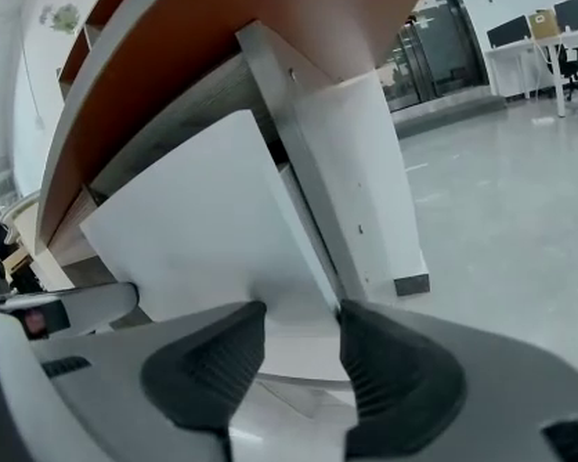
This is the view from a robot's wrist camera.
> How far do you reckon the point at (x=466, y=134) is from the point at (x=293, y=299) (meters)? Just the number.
2.27
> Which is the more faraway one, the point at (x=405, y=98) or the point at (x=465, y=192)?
point at (x=405, y=98)
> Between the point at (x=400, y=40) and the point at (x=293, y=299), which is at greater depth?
point at (x=400, y=40)
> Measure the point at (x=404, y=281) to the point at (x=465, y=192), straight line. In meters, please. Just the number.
0.76
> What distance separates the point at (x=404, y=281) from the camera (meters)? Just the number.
0.60
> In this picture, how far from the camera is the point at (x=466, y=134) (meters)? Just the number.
1.42
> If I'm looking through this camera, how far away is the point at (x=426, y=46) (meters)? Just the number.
1.64
